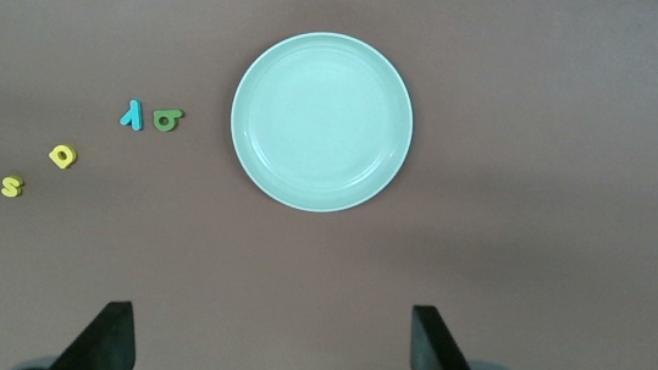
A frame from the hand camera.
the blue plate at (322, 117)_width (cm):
19.7
